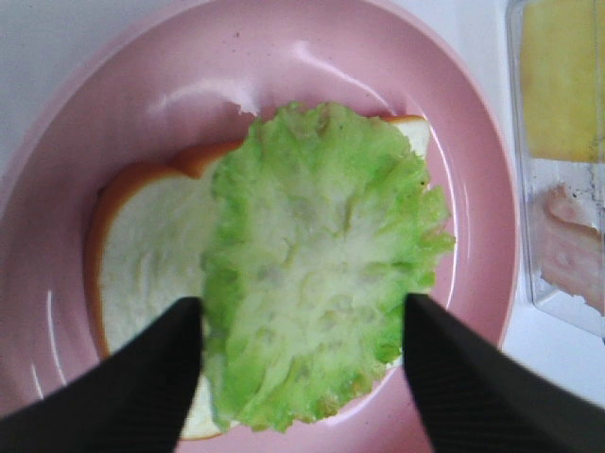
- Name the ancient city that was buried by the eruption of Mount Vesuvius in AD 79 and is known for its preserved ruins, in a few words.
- Pompeii, in Italy
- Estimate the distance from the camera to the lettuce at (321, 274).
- 16.5 cm
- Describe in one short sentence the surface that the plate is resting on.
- The plate is resting on a plain, pale surface.
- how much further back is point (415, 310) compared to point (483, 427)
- 3.3 cm
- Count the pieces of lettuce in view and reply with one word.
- One
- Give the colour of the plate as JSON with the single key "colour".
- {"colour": "pink"}
